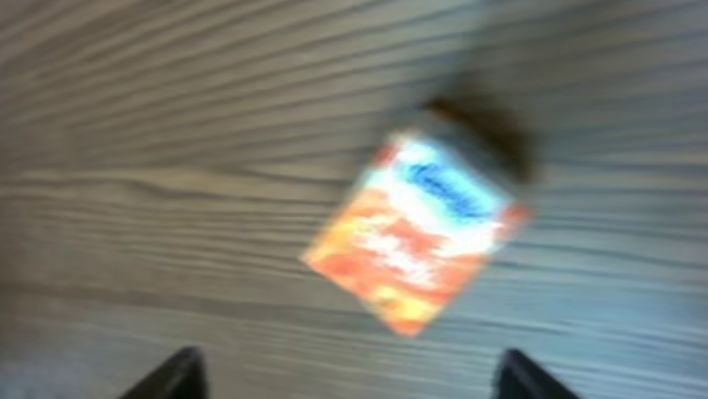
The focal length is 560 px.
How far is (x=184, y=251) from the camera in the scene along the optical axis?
0.281 m

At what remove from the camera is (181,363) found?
0.283 feet

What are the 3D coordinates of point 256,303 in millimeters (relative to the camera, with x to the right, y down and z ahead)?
(-48, 51, 277)

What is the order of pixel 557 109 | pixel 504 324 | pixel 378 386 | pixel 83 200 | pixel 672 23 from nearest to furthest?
pixel 672 23
pixel 557 109
pixel 504 324
pixel 378 386
pixel 83 200

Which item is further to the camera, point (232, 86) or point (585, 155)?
point (232, 86)

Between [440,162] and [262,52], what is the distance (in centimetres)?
9.0

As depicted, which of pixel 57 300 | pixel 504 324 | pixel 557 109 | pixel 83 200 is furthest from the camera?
pixel 57 300

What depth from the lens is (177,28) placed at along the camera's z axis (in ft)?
0.761

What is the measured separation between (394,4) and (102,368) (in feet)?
0.943

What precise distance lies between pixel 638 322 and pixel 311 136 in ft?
0.470

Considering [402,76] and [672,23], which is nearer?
[672,23]

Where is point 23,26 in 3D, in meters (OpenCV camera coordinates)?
(-0.160, -0.084, 0.263)

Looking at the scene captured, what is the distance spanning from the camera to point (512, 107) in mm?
195

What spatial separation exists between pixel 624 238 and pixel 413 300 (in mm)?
78

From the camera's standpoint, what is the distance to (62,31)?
10.07 inches

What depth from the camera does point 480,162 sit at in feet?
0.618

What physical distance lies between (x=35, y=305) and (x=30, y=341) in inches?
1.42

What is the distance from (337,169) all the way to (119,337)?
0.621ft

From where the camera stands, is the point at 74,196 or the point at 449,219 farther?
the point at 74,196

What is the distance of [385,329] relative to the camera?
9.97 inches

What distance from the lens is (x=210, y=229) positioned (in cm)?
26.9

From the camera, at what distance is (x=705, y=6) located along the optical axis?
0.163 m

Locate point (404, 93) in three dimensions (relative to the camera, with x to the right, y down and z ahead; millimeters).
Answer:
(19, -40, 207)
